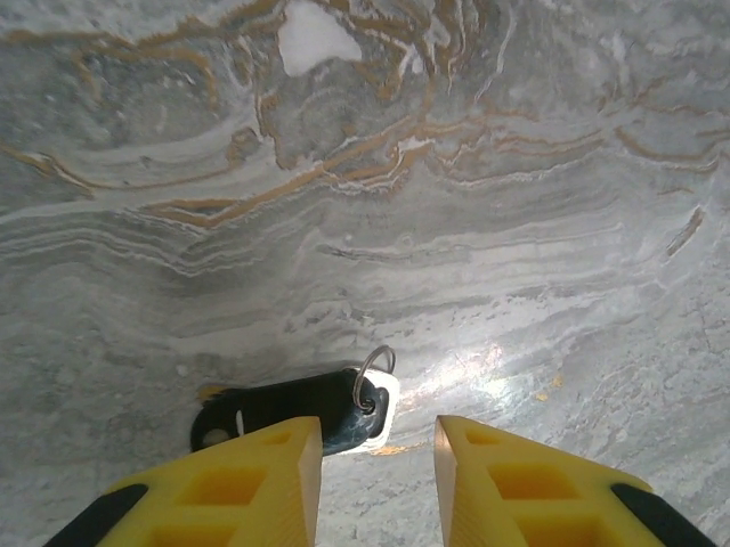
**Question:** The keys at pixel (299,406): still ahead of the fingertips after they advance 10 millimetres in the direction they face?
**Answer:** yes

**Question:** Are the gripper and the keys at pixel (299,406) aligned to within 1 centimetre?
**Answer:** no

